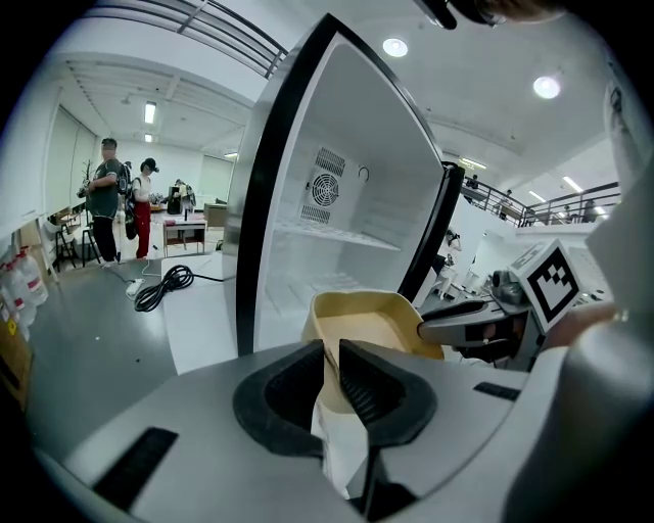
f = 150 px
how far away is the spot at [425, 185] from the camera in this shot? 34 centimeters
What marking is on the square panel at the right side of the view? A blocky black-and-white marker pattern
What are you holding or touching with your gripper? The gripper jaws appear to be at the edge of a pale yellow tray-like container.
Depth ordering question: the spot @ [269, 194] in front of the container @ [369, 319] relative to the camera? yes
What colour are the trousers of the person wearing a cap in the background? The trousers are red.
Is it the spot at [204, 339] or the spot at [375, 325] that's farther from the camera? the spot at [204, 339]
